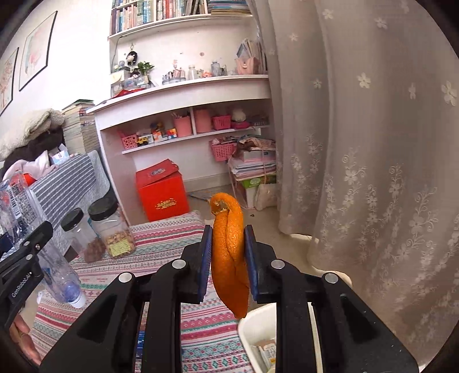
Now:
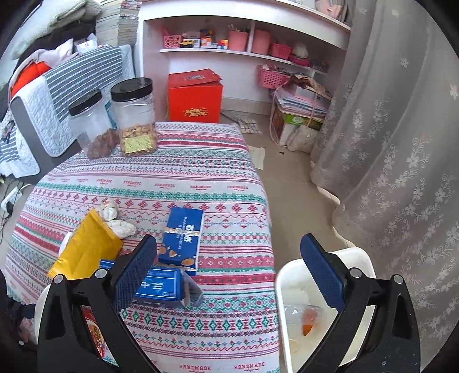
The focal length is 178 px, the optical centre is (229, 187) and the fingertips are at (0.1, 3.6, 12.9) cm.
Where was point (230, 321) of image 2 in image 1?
[207, 363]
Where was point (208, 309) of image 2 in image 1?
[189, 356]
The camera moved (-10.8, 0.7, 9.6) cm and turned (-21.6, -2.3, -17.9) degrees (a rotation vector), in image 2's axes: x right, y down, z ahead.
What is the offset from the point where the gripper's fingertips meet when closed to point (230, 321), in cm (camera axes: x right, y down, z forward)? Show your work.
Same point in image 1: (207, 363)
Lens distortion: too large to triangulate
Depth ~ 18.9 cm
Right of the camera ~ 0.1 cm
Down from the camera ~ 18.1 cm
From the fingertips = (right, down, depth) - fingertips = (0.1, 18.1, 18.9) - (0.1, 3.6, 12.9) = (0.0, 14.5, 6.0) cm
Is that point where the fingertips would close? no
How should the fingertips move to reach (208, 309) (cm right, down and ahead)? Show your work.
Same point in image 1: (189, 356)
Lens distortion: too large to triangulate
Depth ~ 19.8 cm
Right of the camera ~ -3.0 cm
Down from the camera ~ 16.6 cm
From the fingertips = (right, down, depth) - fingertips = (-3.0, 16.6, 19.8) - (0.1, 3.6, 12.9) = (-3.1, 13.0, 6.9) cm
Is that point where the fingertips would close? no
